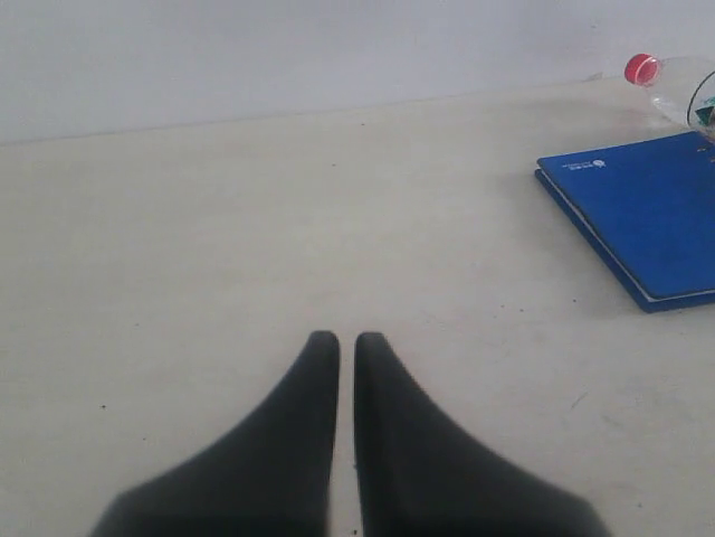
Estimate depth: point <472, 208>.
approximately 44.3 cm
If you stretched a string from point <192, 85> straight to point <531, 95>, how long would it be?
approximately 37.6 cm
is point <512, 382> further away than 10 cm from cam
yes
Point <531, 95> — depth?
approximately 62.6 cm
